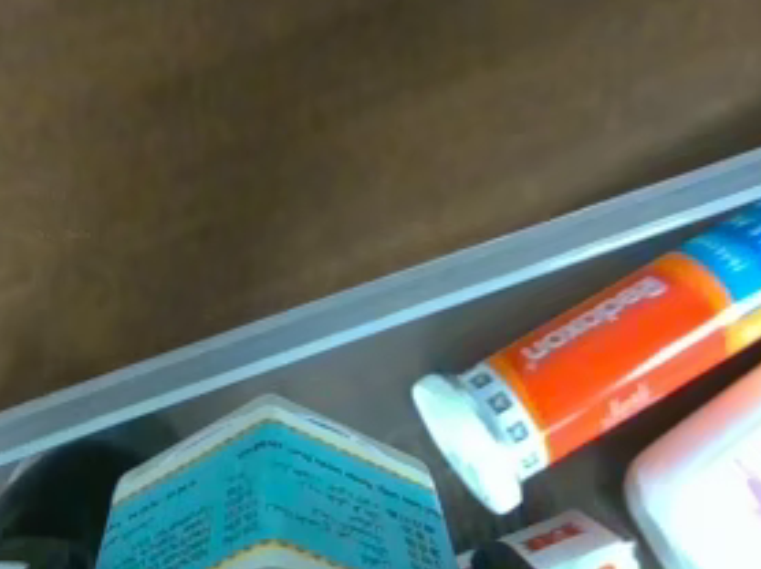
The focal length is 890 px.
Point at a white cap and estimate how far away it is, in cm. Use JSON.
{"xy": [485, 466], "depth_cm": 19.5}
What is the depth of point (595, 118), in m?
0.23
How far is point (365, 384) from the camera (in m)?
0.22
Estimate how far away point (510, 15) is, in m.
0.23
